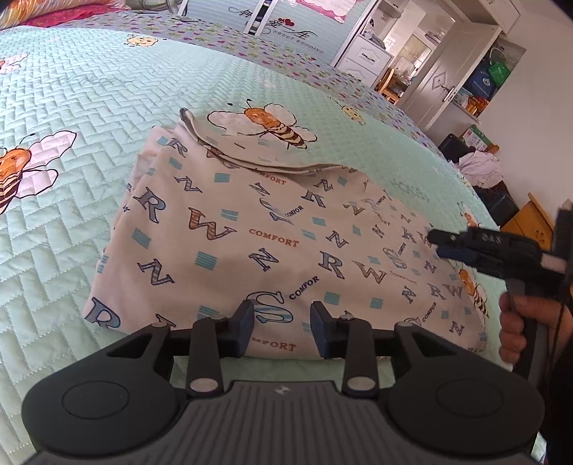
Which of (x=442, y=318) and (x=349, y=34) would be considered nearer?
(x=442, y=318)

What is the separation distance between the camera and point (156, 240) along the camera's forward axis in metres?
0.145

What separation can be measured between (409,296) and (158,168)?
0.776ft

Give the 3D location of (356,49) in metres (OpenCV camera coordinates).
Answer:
(0.635, -1.644, 1.768)

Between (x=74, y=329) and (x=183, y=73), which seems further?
(x=183, y=73)

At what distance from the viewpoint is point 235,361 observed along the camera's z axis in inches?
5.47

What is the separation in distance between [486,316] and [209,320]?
411 mm

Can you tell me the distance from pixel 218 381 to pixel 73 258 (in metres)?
0.135

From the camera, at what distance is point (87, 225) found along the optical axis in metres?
0.147

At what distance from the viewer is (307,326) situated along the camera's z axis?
0.552 feet

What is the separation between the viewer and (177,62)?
404 mm

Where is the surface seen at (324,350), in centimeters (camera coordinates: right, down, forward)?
(1.6, 4.1, 9.4)

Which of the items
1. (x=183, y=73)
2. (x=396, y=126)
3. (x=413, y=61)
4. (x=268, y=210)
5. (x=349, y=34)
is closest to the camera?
(x=268, y=210)

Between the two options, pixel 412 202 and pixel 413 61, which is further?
pixel 413 61

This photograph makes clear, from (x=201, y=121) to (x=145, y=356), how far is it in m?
0.289

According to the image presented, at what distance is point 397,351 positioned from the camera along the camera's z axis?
0.080 m

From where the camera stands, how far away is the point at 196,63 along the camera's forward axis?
431 mm

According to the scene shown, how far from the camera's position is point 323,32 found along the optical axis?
5.437 ft

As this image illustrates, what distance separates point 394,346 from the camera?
3.36 inches

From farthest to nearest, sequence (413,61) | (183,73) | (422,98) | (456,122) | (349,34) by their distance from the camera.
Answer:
1. (413,61)
2. (422,98)
3. (456,122)
4. (349,34)
5. (183,73)

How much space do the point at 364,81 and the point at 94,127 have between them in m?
2.434

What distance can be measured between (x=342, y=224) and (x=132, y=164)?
201mm

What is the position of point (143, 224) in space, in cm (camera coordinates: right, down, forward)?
(-8.2, -1.1, 14.3)
